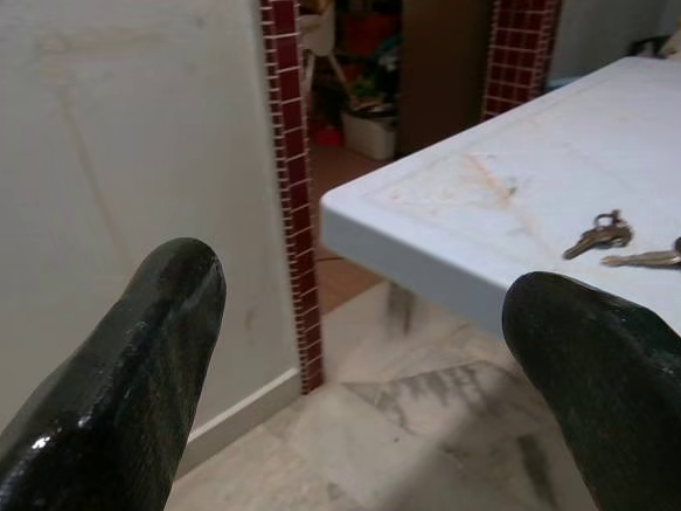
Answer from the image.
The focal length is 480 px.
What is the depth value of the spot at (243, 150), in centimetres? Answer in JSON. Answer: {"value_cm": 79.3}
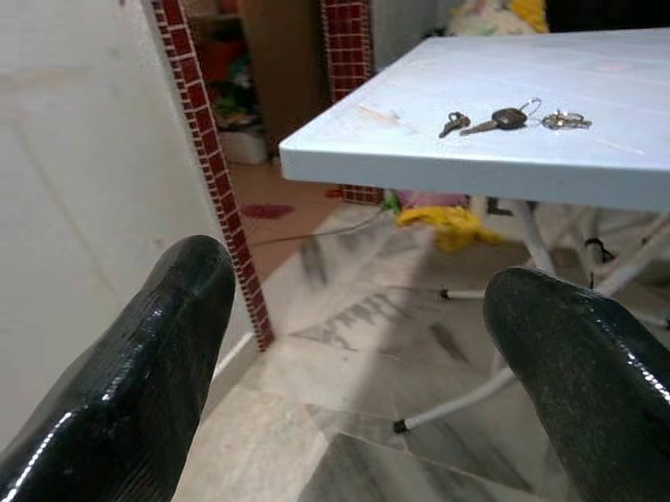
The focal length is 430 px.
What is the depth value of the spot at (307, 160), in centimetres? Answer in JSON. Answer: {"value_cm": 49.1}
